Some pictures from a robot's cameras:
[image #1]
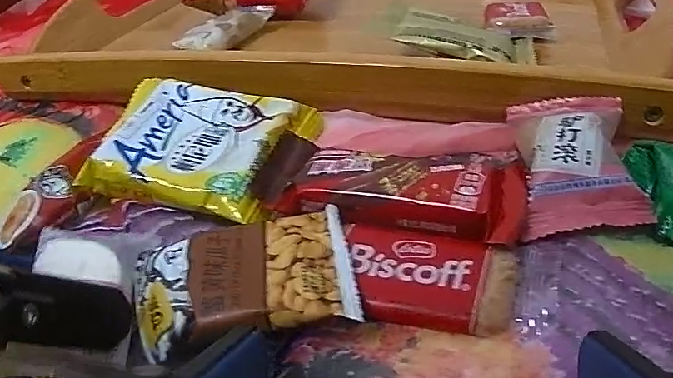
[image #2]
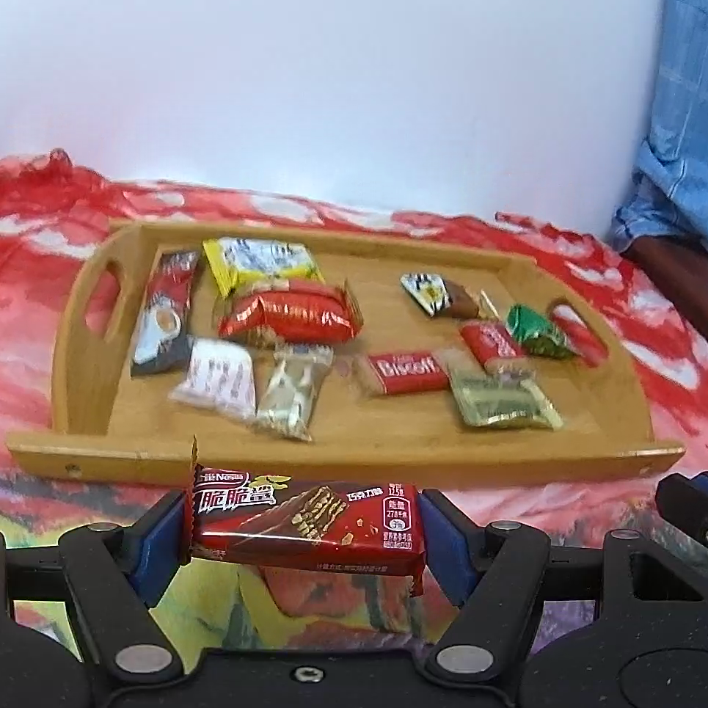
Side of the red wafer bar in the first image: right.
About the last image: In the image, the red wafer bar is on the left.
